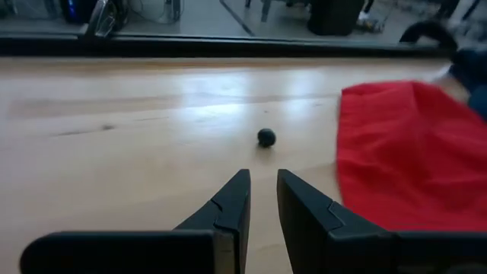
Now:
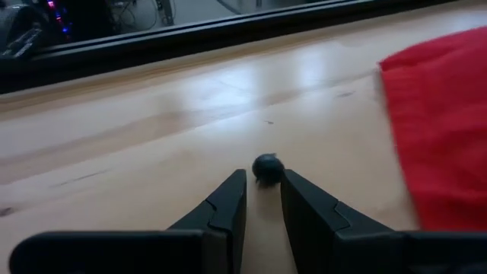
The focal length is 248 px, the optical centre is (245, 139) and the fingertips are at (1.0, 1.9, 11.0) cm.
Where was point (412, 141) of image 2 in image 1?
[347, 136]
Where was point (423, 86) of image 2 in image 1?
[362, 108]
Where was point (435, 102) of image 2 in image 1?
[365, 118]
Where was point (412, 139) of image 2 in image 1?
[347, 136]
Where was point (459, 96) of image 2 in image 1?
[378, 117]
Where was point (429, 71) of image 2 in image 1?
[368, 100]
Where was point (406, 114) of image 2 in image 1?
[348, 122]
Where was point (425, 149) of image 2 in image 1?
[352, 141]
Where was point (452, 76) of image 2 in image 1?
[377, 105]
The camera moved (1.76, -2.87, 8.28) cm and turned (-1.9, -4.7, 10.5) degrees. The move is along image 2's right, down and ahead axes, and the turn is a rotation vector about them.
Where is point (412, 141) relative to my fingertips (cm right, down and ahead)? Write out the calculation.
Same point in image 1: (347, 136)
Lens distortion: small
Without the rotation = (347, 136) rotated by (1.9, 4.7, -10.5) degrees = (369, 106)
Parallax in x = 369 − 412 = -43 px
Pixels from centre = 369 − 245 = 124 px
Depth = (focal length × move right − pixels from centre × move ahead) ÷ parallax = (248 × 1.76 − 124 × 8.28) ÷ (-43) = (436.48 − 1026.72) ÷ (-43) = -590.24 ÷ (-43) = 13.7 cm
Right of the camera ≈ 9.4 cm
Down from the camera ≈ 0.1 cm
Offset = (right, down, depth) − fingertips = (9.4, 0.1, 13.7) − (1.0, 1.9, 11.0) = (8.4, -1.8, 2.7) cm
Is that point where the fingertips would close? no
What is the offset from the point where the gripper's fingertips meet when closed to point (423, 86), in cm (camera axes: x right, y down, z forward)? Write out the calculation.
Same point in image 1: (362, 108)
Lens distortion: small
Without the rotation = (362, 108) rotated by (1.9, 4.7, -10.5) degrees = (380, 74)
Parallax in x = 380 − 423 = -43 px
Pixels from centre = 380 − 245 = 135 px
Depth = (focal length × move right − pixels from centre × move ahead) ÷ parallax = (248 × 1.76 − 135 × 8.28) ÷ (-43) = (436.48 − 1117.8) ÷ (-43) = -681.32 ÷ (-43) = 15.8 cm
Right of the camera ≈ 11.5 cm
Down from the camera ≈ -3.4 cm
Offset = (right, down, depth) − fingertips = (11.5, -3.4, 15.8) − (1.0, 1.9, 11.0) = (10.5, -5.3, 4.8) cm
Is that point where the fingertips would close? no
